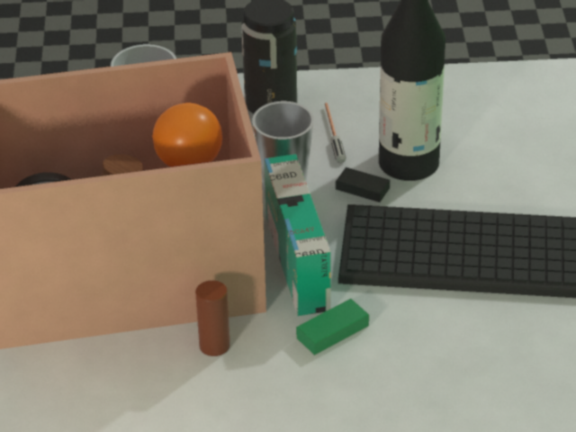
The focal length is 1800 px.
Input: Please tell me whether the cylinder at [212, 318] or the screwdriver at [336, 140] is farther from the camera. Use a full sentence.
Output: Between the cylinder at [212, 318] and the screwdriver at [336, 140], the more distant from the lens is the screwdriver.
Input: Please report the distance between the lens and the spot at pixel [80, 248]. Use a full sentence.
Output: The distance from the camera to the spot at pixel [80, 248] is 1.92 m.
Input: Camera distance of the block at [332, 326]? Use a full sentence.
Output: From the viewpoint of this photo, the block at [332, 326] is 1.98 m away.
Input: distance camera the cup at [283, 132]
Use a full sentence.
Output: The camera is separated from the cup at [283, 132] by 2.18 m.
Input: Find the depth of the spot at pixel [220, 269]. Use a full sentence.
Output: The camera sees the spot at pixel [220, 269] at a depth of 1.98 m.
Input: If I'm looking through this camera, how far away is the spot at pixel [409, 91]? Use a full sentence.
Output: The spot at pixel [409, 91] lies at roughly 2.12 m from the camera.
Input: depth of the spot at pixel [422, 348]
Use a full sentence.
Output: In this image, the depth of the spot at pixel [422, 348] is roughly 1.98 m.
Input: How distant is the cup at [283, 132] from the cylinder at [212, 318]? Use a full sentence.
Output: The segment joining the cylinder at [212, 318] and the cup at [283, 132] has a length of 0.33 m.
